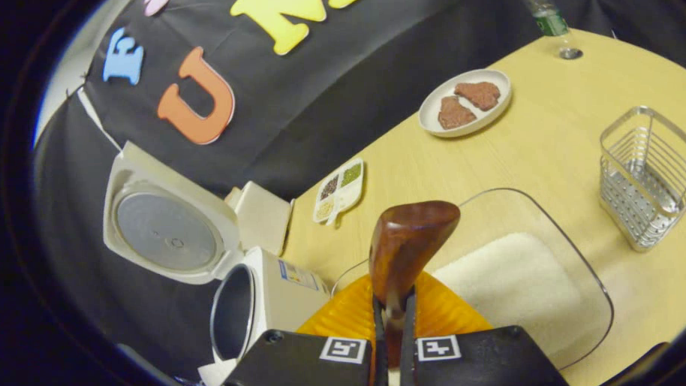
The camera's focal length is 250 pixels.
Q: I want to know how far the worktop near [553, 119] is from the camera.
A: 9.5 inches
B: 4.7 inches
C: 2.3 inches
D: 19.4 inches
A: A
Q: What's the depth to point [454, 55]?
A: 20.0 inches
B: 41.5 inches
C: 86.4 inches
A: A
Q: what is distance between point [568, 236] and point [454, 55]
A: 12.4 inches
B: 23.6 inches
A: B
